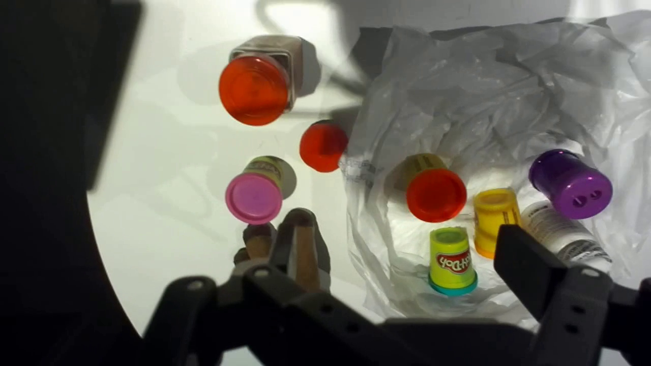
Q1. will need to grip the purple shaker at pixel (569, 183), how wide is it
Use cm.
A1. Around 4.3 centimeters across.

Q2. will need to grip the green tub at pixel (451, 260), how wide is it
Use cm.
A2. Around 4.1 centimeters across.

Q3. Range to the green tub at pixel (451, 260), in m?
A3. The green tub at pixel (451, 260) sits about 0.369 meters away.

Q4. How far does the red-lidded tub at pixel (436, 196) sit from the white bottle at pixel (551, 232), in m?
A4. Straight line: 0.109 meters.

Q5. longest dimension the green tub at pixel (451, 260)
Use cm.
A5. I'd guess 7.1 centimeters.

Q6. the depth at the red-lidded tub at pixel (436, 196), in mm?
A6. Its depth is about 322 millimeters.

